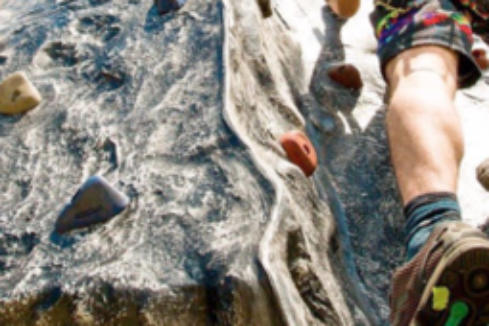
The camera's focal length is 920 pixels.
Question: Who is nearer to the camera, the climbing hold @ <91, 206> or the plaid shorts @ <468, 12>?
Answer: the climbing hold

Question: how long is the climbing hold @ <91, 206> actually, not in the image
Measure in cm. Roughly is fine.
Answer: around 13 centimetres

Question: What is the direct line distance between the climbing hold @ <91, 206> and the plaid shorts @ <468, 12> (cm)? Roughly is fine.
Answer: around 89 centimetres

